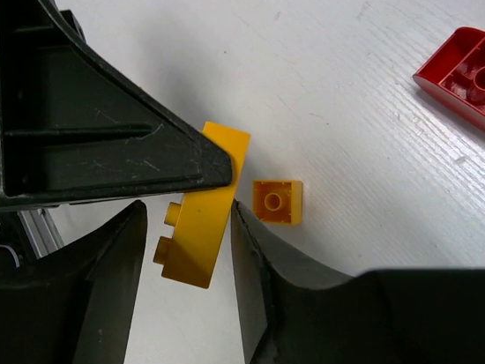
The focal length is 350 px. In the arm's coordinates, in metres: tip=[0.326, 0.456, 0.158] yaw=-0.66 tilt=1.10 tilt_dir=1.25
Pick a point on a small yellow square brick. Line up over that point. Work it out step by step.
Small yellow square brick: at (278, 202)
Going straight down, the gripper lands at: (188, 209)
Gap right in the image ≈ -0.006 m, after correcting for the viewing angle (in raw pixels, the point is right of the landing spot)
Gap up in the image ≈ 0.006 m
Image right, in the arm's axes = (cos(yaw), sin(yaw)) = (cos(-0.66), sin(-0.66)) = (0.790, -0.613)
Image up, in the arm's axes = (-sin(yaw), cos(yaw)) = (0.613, 0.790)
Move = gap right · image right + gap up · image up = -0.006 · (0.790, -0.613) + 0.006 · (0.613, 0.790) = (-0.001, 0.008) m
Target = tip + move = (0.326, 0.456) + (-0.001, 0.008) = (0.325, 0.464) m
Length of the move = √((-0.001)² + 0.008²) = 0.008 m
Lined up already (within 0.02 m)? 0.008 < 0.02, so yes
